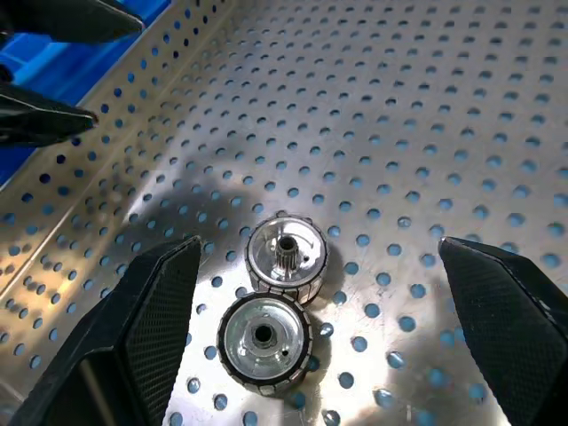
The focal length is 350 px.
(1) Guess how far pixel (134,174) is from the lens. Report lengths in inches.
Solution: 9.1 inches
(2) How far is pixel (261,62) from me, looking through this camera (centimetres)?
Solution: 25.7 centimetres
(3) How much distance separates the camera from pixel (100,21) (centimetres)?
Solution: 16.9 centimetres
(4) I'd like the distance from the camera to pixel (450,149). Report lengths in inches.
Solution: 7.2 inches
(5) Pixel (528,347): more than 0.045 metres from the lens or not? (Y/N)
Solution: Y
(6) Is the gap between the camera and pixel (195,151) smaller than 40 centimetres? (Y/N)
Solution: Y
